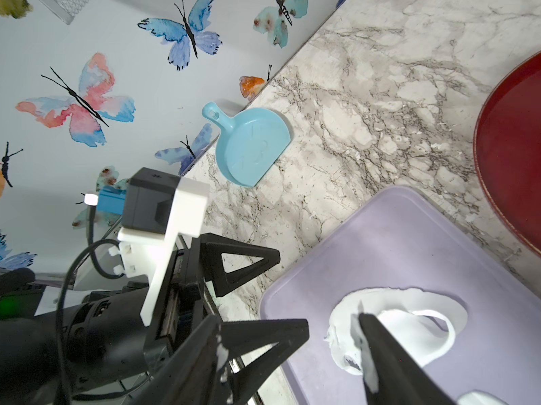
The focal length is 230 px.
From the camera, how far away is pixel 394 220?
0.967 feet

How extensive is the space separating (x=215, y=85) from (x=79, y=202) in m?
0.361

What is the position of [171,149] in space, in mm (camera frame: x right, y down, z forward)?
(-226, -114, 535)

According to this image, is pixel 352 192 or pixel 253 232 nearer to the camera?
pixel 352 192

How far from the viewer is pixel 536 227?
0.229 metres

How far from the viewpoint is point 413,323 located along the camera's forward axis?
252 millimetres

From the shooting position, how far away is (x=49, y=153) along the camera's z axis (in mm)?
413

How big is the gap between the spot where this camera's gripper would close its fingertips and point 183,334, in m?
0.099

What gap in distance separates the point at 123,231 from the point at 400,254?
29.4 centimetres

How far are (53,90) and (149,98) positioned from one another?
0.437ft

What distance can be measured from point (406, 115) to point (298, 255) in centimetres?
26.2

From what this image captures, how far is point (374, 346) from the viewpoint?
0.079m

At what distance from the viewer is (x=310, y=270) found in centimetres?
32.3

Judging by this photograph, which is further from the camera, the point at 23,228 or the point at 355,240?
the point at 23,228

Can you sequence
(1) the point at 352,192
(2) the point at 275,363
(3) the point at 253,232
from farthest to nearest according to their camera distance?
(3) the point at 253,232
(1) the point at 352,192
(2) the point at 275,363

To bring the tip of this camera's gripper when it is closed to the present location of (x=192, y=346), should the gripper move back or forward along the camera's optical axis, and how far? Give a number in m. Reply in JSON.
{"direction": "back", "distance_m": 0.018}

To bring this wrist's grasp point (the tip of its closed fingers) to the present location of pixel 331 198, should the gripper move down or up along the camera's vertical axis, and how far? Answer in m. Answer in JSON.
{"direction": "up", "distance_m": 0.055}

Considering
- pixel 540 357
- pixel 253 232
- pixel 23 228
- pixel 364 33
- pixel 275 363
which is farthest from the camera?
pixel 23 228

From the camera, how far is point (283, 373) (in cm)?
28.8

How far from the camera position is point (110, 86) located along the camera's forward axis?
1.340 ft

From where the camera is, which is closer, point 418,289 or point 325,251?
point 418,289

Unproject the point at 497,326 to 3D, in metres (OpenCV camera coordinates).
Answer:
(0.235, 0.120, 0.220)

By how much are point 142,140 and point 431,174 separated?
0.529 m

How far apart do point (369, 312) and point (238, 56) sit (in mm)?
517

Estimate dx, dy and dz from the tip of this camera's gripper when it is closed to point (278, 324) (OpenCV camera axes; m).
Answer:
(0.000, 0.029, 0.062)

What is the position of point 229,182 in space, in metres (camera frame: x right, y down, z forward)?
(-0.079, -0.037, 0.447)

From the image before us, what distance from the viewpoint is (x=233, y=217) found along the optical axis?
1.362 feet
